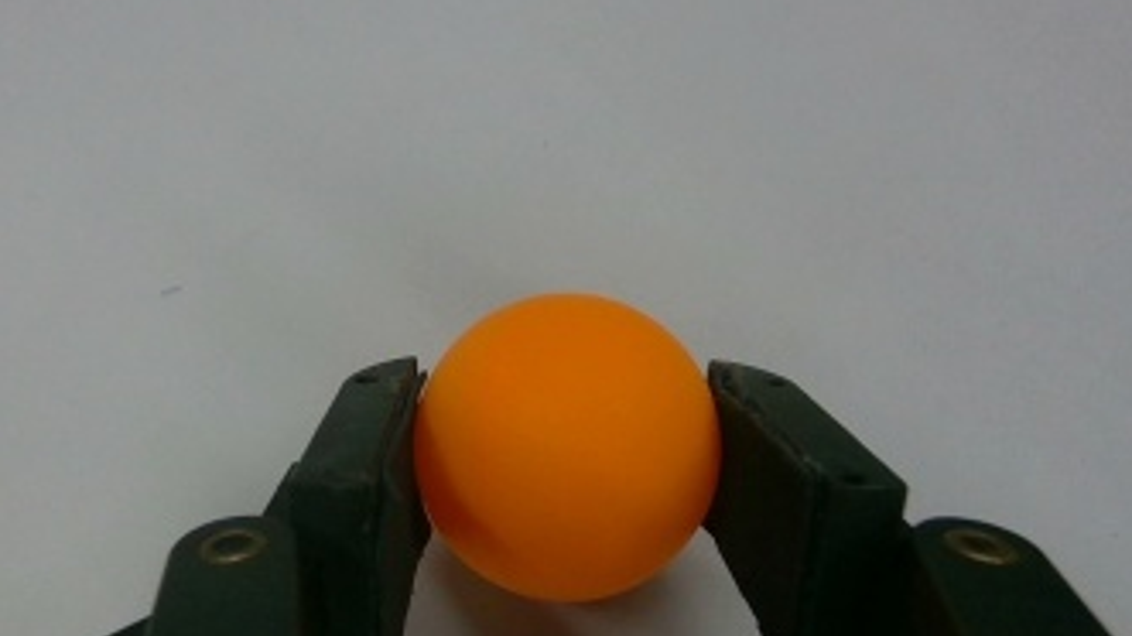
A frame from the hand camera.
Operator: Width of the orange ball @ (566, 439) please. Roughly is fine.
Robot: 0.03m
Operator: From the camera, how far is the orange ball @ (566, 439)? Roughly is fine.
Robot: 0.07m
